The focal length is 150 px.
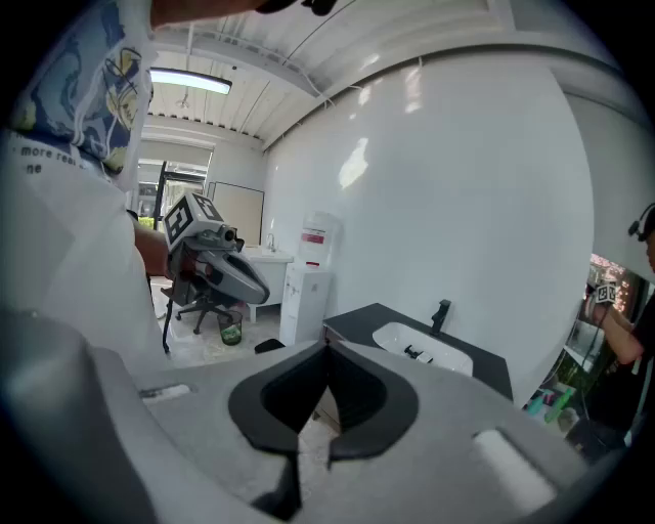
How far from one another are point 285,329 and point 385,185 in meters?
1.391

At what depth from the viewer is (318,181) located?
1418mm

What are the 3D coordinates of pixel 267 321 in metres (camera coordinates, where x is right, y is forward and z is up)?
(-0.735, 1.729, -0.705)

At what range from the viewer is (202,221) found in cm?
16.2

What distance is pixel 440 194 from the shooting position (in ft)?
2.184

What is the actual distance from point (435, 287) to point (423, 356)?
1.149 ft

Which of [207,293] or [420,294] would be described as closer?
[207,293]

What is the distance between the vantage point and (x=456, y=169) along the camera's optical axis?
58.4 cm

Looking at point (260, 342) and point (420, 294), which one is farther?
point (260, 342)

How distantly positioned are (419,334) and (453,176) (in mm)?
819

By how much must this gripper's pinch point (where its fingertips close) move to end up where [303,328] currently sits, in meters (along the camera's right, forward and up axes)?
(-0.202, 1.113, -0.484)

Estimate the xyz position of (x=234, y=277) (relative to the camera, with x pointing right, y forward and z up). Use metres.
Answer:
(-0.114, 0.171, -0.017)

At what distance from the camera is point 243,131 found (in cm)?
222.8

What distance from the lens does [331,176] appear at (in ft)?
4.202

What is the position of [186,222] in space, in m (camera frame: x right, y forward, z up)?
(-0.181, 0.153, 0.052)

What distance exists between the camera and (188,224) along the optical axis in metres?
0.152

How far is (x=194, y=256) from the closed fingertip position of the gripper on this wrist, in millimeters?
189

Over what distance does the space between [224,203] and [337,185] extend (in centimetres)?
233.8

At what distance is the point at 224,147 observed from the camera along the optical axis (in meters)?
2.216

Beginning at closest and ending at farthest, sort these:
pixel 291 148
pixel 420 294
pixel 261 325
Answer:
pixel 420 294 < pixel 261 325 < pixel 291 148

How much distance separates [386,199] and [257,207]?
8.596 ft

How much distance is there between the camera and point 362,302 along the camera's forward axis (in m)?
1.043

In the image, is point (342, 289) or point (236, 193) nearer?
point (342, 289)

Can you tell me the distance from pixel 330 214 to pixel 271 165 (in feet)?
7.220

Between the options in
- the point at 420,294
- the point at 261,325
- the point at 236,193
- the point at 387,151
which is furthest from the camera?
the point at 236,193

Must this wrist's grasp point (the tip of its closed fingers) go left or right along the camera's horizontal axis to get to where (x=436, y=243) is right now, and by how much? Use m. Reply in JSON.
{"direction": "right", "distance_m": 0.563}

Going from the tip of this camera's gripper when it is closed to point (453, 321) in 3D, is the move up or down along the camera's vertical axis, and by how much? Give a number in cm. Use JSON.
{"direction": "down", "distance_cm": 23.9}
